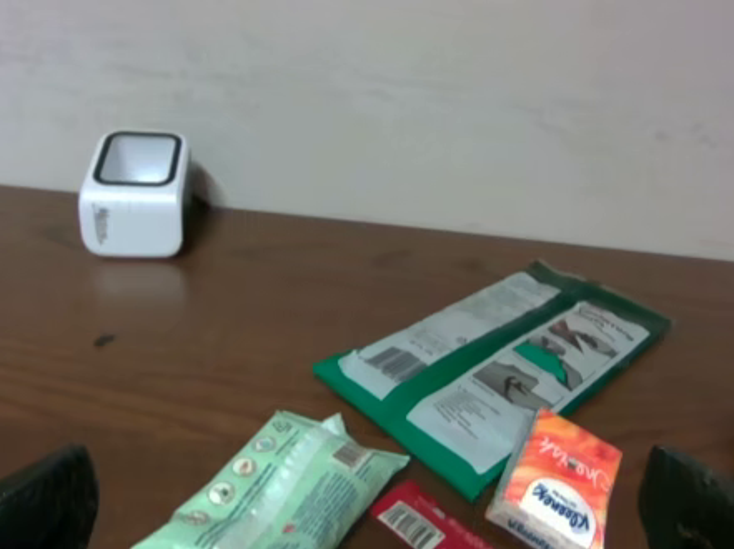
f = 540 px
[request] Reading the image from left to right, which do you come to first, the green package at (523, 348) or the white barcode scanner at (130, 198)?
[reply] The white barcode scanner
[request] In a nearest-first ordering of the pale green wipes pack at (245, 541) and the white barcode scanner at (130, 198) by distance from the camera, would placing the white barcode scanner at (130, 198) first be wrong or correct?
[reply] Wrong
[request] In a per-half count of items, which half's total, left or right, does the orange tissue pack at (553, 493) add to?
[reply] Right
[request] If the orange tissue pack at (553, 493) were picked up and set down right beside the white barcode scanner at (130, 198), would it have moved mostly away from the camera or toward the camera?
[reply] Away from the camera
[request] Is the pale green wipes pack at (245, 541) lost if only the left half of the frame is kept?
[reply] No
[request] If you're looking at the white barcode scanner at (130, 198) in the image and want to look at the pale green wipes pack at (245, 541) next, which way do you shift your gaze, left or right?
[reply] Right
